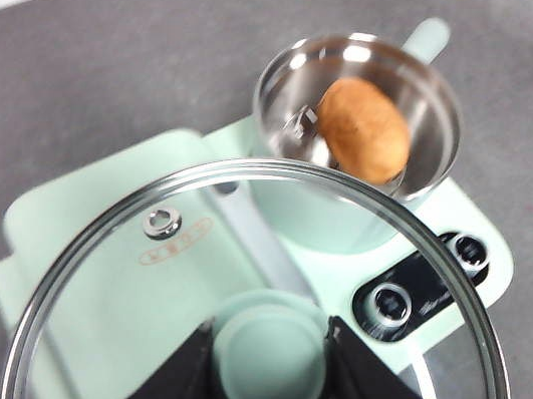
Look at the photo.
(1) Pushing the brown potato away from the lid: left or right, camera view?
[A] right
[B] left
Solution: A
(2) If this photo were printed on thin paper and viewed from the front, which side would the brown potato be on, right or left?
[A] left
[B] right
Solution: B
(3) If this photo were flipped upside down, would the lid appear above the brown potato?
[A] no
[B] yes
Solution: B
